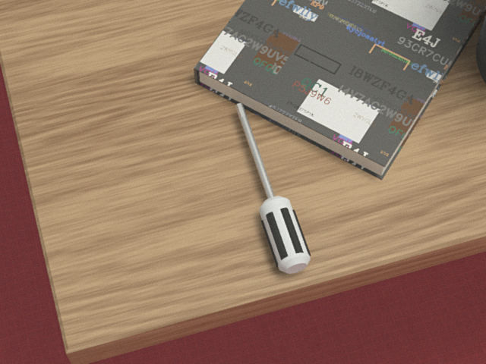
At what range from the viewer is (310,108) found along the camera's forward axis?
2.115 ft

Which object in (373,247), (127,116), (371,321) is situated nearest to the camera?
(373,247)

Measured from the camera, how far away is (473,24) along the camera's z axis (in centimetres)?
67.1

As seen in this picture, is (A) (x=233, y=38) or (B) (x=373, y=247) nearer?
(B) (x=373, y=247)

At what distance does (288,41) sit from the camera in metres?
0.667

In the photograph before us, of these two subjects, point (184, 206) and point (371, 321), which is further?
point (371, 321)

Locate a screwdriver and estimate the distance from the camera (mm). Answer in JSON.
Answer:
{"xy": [277, 215], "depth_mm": 611}

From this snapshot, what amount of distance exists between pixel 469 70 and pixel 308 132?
0.115 metres

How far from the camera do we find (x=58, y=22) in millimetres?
698

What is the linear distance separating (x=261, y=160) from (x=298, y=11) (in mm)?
107

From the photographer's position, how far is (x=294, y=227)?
1.996 ft

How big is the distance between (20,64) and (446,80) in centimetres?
27.2

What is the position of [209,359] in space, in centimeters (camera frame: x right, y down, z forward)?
(-4.0, 21.6, 129.9)

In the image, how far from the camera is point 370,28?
2.200ft

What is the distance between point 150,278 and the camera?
2.018 ft

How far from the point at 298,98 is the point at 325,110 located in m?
0.018

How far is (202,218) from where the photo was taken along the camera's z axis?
0.632 m

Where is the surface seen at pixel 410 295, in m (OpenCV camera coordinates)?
(0.209, 0.142, 1.334)
